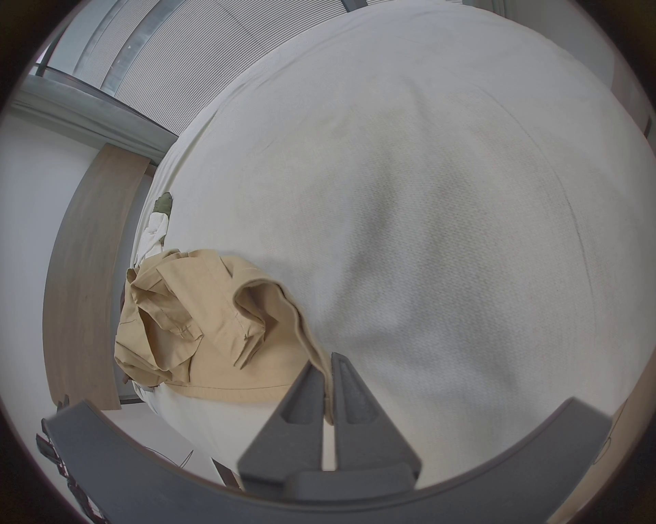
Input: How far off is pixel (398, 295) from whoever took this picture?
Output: 0.106 meters
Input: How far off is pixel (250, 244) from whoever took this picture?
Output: 0.182 meters
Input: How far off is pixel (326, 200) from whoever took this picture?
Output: 0.145 meters
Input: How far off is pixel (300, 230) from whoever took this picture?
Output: 0.152 meters
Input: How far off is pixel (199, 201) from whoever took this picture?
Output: 0.279 meters
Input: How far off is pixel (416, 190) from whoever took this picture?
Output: 0.110 meters
